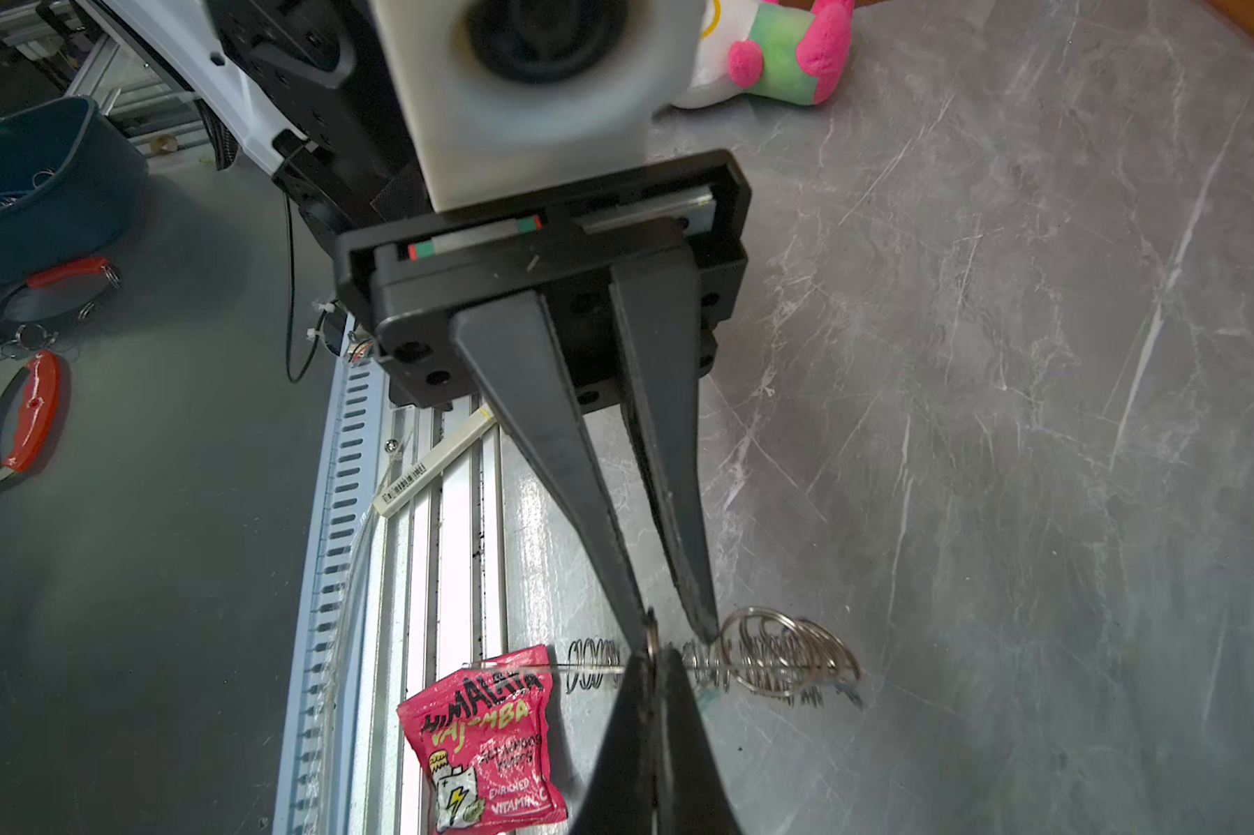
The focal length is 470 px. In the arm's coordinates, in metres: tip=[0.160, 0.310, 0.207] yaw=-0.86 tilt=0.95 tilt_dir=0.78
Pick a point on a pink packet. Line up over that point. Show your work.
Pink packet: pixel (481, 748)
Spot straight below the gripper: (692, 675)
Error right in the image: about -0.112 m
Error up in the image: about -0.033 m
Image right, in the arm's axes = (cos(yaw), sin(yaw)) = (cos(-0.86), sin(-0.86)) = (0.652, -0.758)
Image up, in the arm's axes = (-sin(yaw), cos(yaw)) = (0.758, 0.652)
Move = error right * image right + error up * image up = -0.112 * (0.652, -0.758) + (-0.033) * (0.758, 0.652) = (-0.098, 0.063) m
New position = tip + move = (0.160, 0.310) + (-0.098, 0.063) = (0.062, 0.373) m
Length of the move = sqrt((-0.098)^2 + 0.063^2) = 0.117 m
Already lined up (within 0.02 m)? 0.117 >= 0.02, so no
